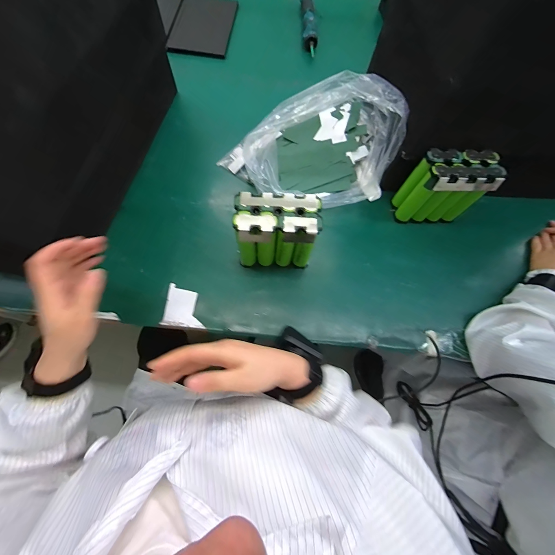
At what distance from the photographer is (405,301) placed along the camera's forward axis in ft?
1.69

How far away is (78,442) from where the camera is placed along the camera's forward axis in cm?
34.8

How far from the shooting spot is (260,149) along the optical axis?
567mm

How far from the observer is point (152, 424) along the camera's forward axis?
308 millimetres

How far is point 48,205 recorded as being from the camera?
440 mm

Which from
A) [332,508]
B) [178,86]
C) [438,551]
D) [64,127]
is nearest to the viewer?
[438,551]

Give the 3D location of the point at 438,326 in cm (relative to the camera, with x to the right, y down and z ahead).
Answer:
(30.5, 9.3, 49.3)

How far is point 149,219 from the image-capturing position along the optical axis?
537 millimetres

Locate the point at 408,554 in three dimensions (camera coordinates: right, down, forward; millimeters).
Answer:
(92, 194, 182)

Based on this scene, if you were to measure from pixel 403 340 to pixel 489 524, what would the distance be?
0.42m

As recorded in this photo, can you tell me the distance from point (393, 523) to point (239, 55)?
103.1 centimetres

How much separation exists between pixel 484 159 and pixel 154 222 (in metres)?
0.64

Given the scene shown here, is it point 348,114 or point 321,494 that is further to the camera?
point 348,114

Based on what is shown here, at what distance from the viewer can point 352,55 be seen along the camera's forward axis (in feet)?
2.60

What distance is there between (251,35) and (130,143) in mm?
573

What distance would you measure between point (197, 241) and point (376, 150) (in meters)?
0.43

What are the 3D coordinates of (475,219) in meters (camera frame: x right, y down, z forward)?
(0.453, -0.131, 0.594)

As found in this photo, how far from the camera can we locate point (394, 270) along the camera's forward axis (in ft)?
1.81

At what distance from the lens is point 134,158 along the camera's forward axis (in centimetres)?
56.3

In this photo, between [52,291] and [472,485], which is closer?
[52,291]

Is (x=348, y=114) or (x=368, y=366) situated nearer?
(x=348, y=114)

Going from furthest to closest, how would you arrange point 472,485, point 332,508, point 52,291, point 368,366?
point 368,366, point 472,485, point 52,291, point 332,508

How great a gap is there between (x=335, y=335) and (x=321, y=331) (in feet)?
0.09
